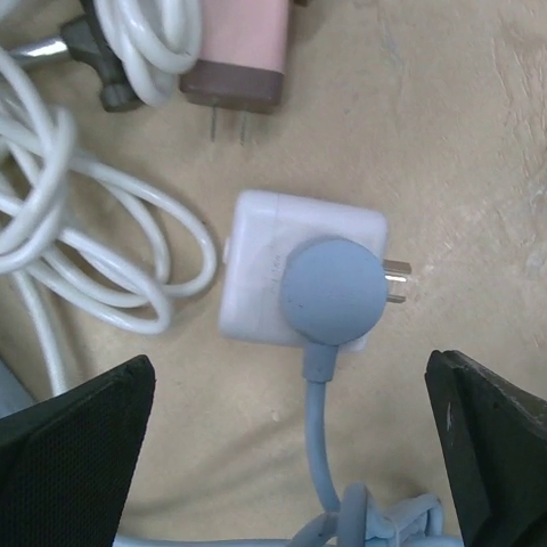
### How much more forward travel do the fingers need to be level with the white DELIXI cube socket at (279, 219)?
5.0 centimetres

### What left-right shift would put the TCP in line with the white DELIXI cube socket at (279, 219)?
Left 0.8 centimetres

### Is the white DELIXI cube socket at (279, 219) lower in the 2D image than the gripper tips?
No

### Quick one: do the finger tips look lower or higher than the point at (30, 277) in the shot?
Lower

